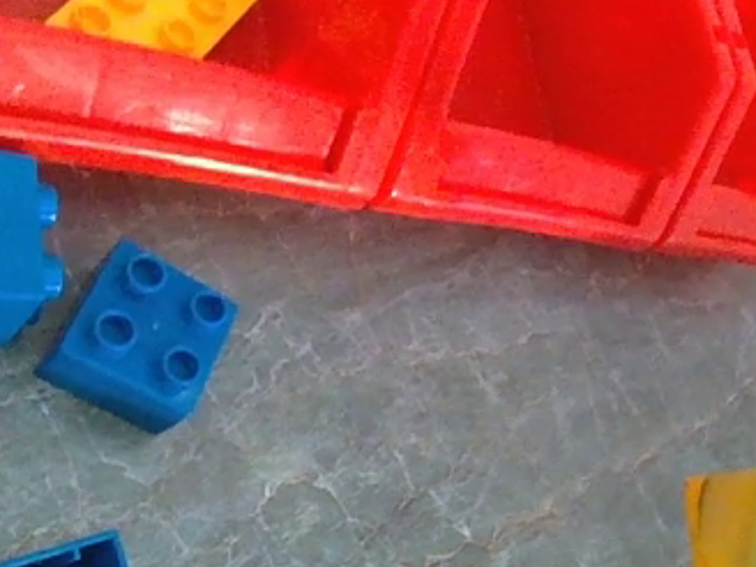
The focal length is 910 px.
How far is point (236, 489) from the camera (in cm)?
22.4
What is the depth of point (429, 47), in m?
0.229
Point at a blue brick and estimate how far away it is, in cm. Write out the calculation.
Position in the image: (141, 344)
Opposite edges: (105, 409), (174, 271)
Size in pixels = √((174 − 105)² + (409 − 271)²) = 154 px
Real size ≈ 3.5 cm
Depth = focal length × real size ÷ size in pixels = 910 × 3.5 ÷ 154 = 20.7 cm
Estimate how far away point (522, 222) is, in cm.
28.0
